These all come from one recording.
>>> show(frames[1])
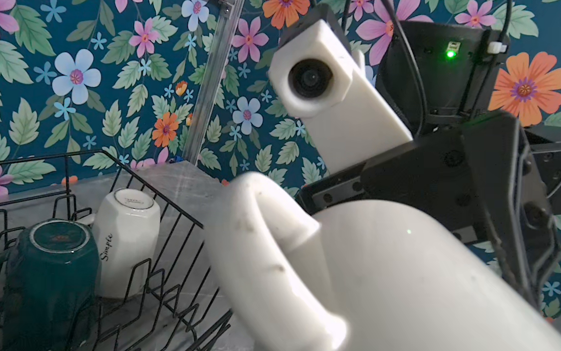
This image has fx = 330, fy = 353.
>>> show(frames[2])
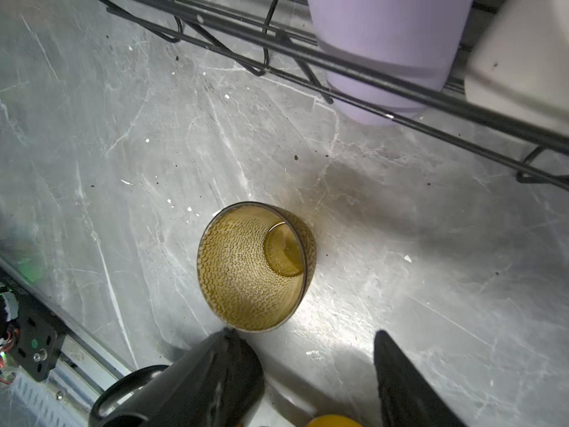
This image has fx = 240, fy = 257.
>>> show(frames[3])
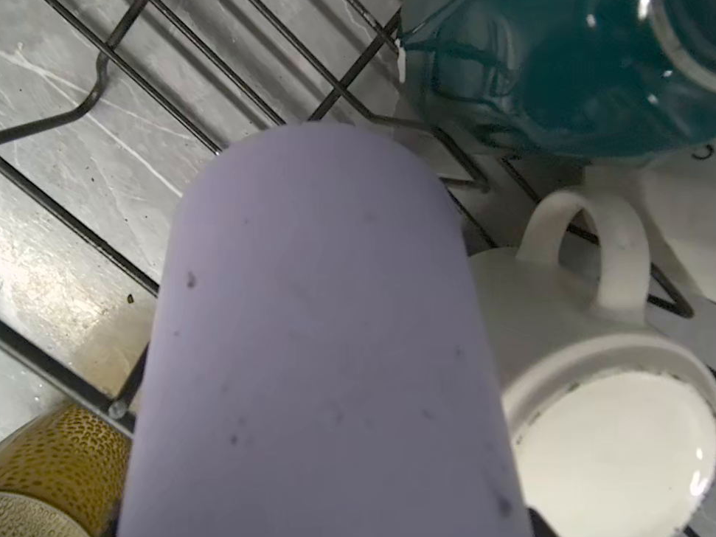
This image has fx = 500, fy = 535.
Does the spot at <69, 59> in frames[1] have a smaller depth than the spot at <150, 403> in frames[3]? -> no
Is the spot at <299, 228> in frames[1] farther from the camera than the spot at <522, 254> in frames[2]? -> no
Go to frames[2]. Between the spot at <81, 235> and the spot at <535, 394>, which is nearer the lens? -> the spot at <535, 394>
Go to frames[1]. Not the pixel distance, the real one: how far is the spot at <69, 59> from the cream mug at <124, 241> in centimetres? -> ~34.8 cm
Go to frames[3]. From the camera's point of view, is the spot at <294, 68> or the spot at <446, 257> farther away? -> the spot at <294, 68>
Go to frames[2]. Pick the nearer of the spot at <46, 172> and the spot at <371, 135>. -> the spot at <371, 135>
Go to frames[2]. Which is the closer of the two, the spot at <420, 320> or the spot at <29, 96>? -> the spot at <420, 320>
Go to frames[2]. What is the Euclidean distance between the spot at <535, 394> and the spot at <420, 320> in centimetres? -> ~8.5 cm
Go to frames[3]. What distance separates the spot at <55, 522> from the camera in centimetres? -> ~17.0 cm
